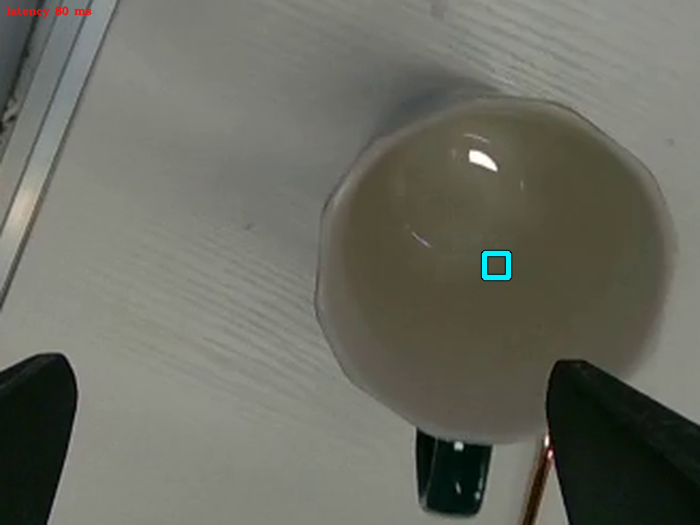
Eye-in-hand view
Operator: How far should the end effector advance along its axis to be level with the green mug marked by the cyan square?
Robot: Approx. 2 inches.
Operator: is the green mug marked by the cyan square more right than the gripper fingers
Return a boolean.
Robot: True
